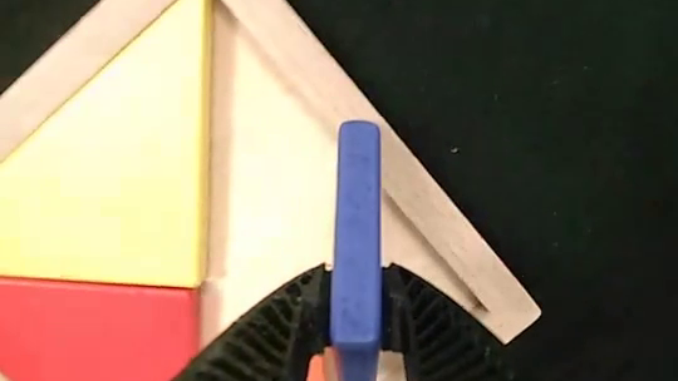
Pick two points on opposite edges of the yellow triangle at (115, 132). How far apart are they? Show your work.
Real size: about 4.0 cm
Endpoints: (36, 131), (208, 134)
Size in the image = sqrt((208 - 36)^2 + (134 - 131)^2) = 172 px
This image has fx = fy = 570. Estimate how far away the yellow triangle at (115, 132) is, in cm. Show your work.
Distance = focal length * real size / size in the image = 570 * 4.0 / 172 = 13.3 cm
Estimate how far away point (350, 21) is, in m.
0.137
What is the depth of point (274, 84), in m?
0.139
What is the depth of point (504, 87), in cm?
14.4
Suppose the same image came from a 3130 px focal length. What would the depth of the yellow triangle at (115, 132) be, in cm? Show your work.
Distance = focal length * real size / size in the image = 3130 * 4.0 / 172 = 72.8 cm
